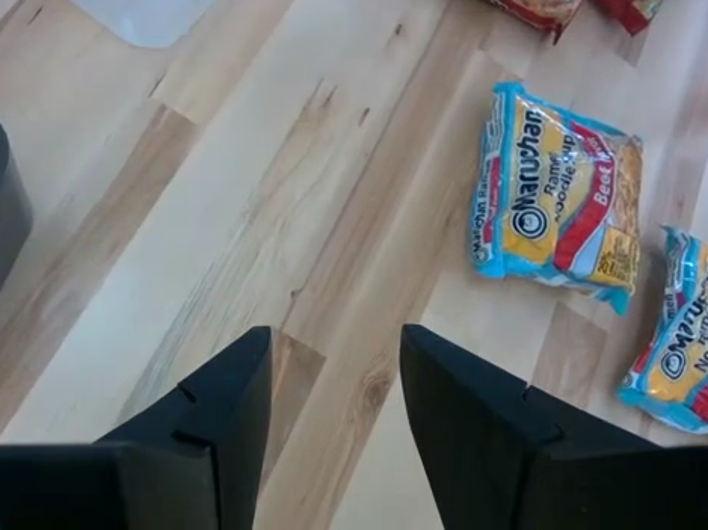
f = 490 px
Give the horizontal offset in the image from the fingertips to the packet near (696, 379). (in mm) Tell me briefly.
263 millimeters right to line up with the packet near (696, 379).

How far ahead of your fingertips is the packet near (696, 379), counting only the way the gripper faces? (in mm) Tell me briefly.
The packet near (696, 379) is 183 millimeters ahead.

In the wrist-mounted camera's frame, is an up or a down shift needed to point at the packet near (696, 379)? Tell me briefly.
Should be down.

